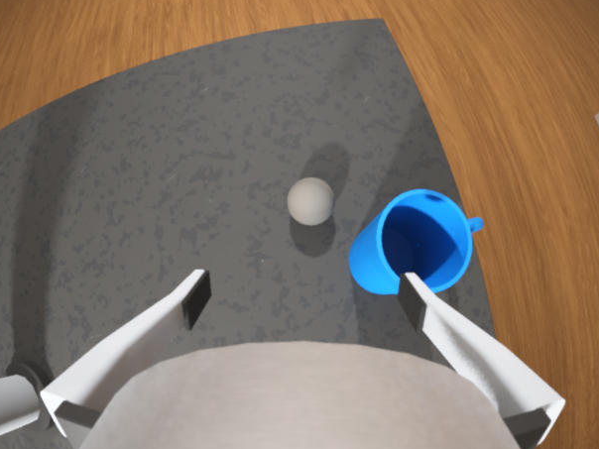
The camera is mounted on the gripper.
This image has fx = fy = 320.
> Depth estimate for the mug at <414, 243>, please. (in mm)
Roughly 286 mm
> Depth of the ball at <310, 201> from the viewer in mm?
Roughly 267 mm
> Would you say the point at <537, 325> or the point at <8, 46> is farther from the camera?
The point at <8, 46>
> How far away does the point at <279, 77> sit from the point where this was shot in mm?
Roughly 342 mm
> Find out if the point at <533, 277> is farther than 400 mm from the camera
Return a boolean.
True
> I need to know if the point at <162, 212> is closer than 200 mm to the camera. Return a boolean.
False
